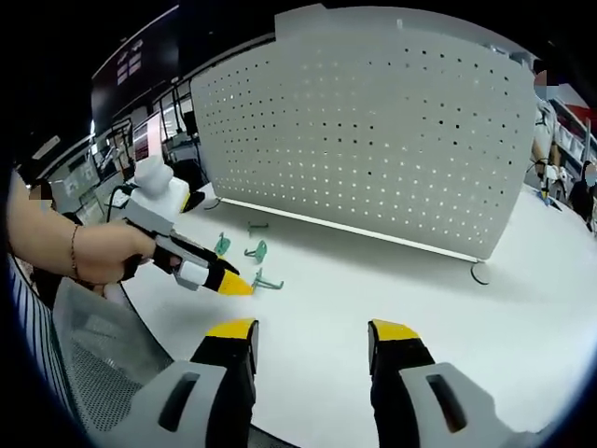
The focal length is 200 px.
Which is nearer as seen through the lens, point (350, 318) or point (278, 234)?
point (350, 318)

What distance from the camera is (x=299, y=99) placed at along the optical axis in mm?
277

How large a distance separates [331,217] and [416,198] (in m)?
0.173

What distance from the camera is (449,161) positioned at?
225mm

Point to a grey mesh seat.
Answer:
[92, 355]

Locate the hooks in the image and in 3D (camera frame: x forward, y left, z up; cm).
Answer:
(256, 250), at (33.9, 9.4, -3.7)

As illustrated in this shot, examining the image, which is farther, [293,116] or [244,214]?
[244,214]

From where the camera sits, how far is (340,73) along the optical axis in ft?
0.731

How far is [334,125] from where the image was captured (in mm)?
281

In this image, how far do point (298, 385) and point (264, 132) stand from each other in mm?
415

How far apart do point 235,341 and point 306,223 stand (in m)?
0.354

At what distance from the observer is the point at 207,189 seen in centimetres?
64.7

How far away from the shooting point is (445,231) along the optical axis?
28.9cm

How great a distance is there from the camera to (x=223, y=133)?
15.53 inches

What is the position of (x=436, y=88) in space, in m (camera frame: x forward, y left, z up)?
(0.173, -0.170, 0.190)

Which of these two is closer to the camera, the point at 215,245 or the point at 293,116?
the point at 293,116

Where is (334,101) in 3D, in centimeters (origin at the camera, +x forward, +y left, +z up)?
(25.6, -3.8, 19.7)

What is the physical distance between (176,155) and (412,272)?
3269mm

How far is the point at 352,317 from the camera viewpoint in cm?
24.3

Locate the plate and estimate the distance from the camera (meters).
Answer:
(373, 140), 0.268 meters
